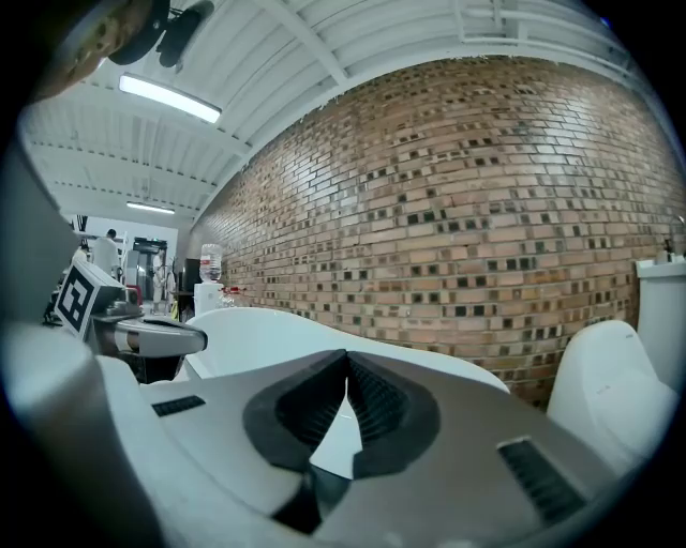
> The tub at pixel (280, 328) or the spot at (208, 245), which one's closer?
The tub at pixel (280, 328).
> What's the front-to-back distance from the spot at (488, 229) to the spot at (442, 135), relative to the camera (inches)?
3.1 inches.
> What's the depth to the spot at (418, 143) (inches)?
26.2 inches.
